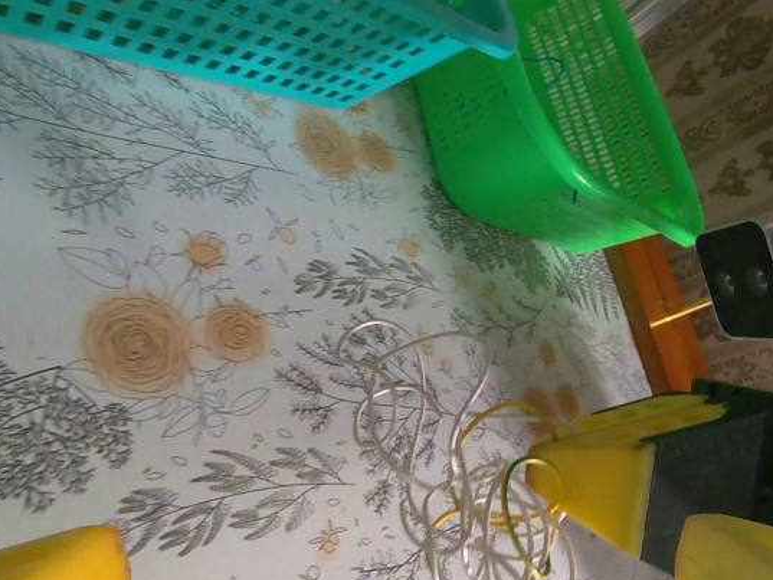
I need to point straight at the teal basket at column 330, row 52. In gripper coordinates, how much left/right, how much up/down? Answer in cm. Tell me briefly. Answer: You'd move 3.2 cm to the left and 8.1 cm up.
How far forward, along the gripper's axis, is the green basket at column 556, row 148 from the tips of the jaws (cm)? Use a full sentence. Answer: The remaining forward travel before the fingers are even with the green basket at column 556, row 148 is 25.0 cm.
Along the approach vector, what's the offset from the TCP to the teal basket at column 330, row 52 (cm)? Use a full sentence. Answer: The along-axis distance from the fingertips to the teal basket at column 330, row 52 works out to 23.2 cm.
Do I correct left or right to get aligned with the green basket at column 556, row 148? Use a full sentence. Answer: To reach the green basket at column 556, row 148, the hand has to go right.
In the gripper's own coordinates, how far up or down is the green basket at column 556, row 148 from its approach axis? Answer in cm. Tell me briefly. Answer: Go 3.5 cm up.
